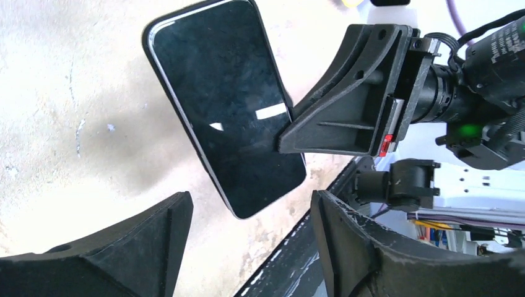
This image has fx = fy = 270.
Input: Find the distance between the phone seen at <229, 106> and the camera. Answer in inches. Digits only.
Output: 6.9
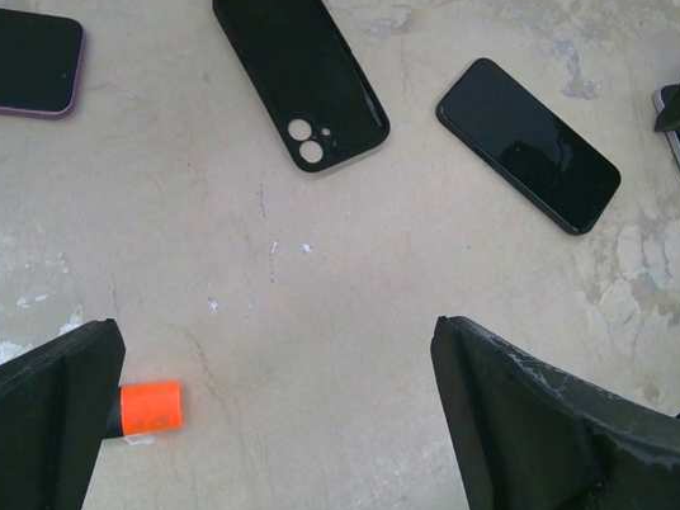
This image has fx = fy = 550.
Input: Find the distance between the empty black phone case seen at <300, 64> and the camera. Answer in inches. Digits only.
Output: 15.3
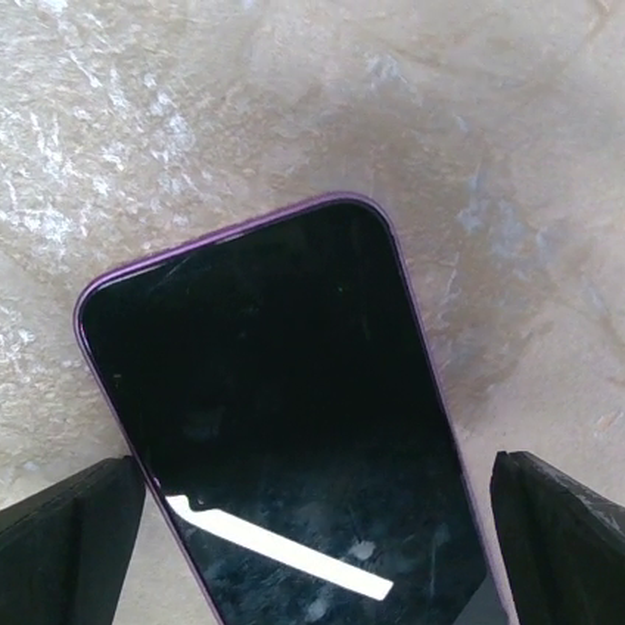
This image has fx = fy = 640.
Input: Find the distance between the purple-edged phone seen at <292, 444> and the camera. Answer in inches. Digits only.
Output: 5.6
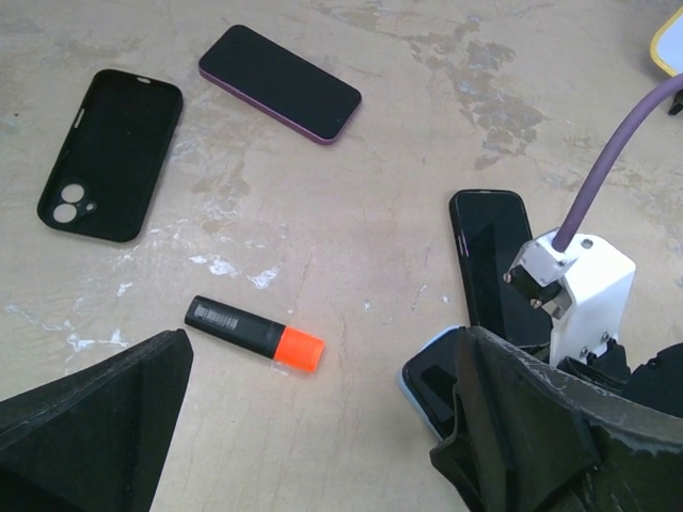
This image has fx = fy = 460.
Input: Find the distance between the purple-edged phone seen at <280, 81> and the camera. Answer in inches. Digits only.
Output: 16.9
